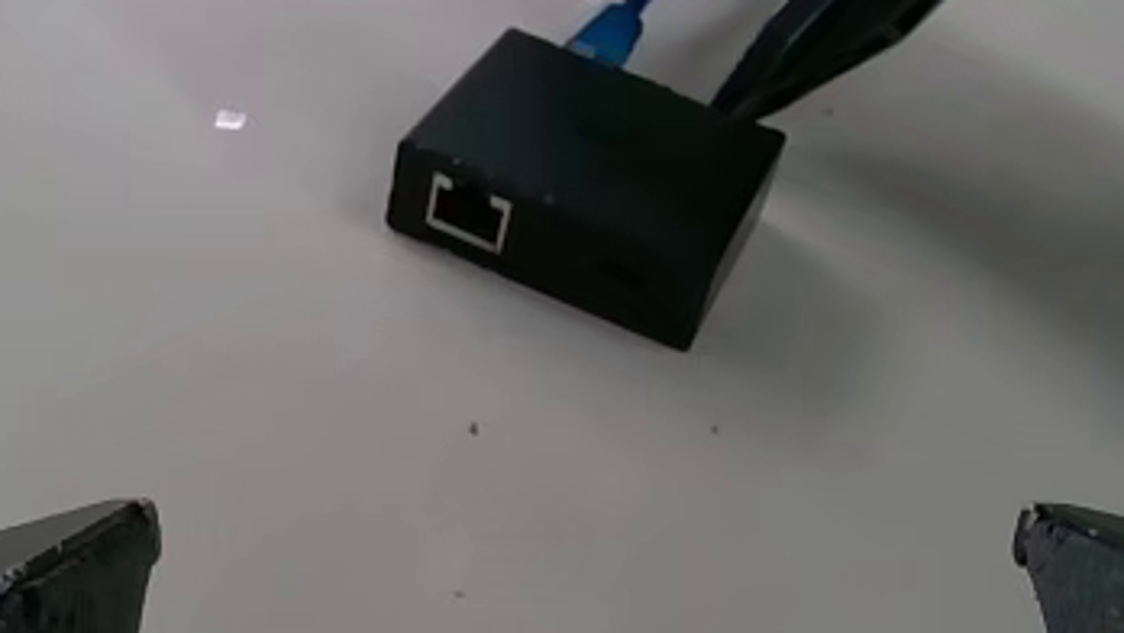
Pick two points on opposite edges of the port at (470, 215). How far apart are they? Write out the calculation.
Actual size: about 1.4 cm
Edge pixels: (431, 200), (506, 230)
Apparent size = sqrt((506 - 431)^2 + (230 - 200)^2) = 81 px
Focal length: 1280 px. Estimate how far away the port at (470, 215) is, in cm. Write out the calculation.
Depth = focal length * actual size / apparent size = 1280 * 1.4 / 81 = 22.1 cm
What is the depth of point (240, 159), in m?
0.23
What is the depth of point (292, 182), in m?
0.23
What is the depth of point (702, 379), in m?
0.21
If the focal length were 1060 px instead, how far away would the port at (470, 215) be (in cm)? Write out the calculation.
Depth = focal length * actual size / apparent size = 1060 * 1.4 / 81 = 18.3 cm
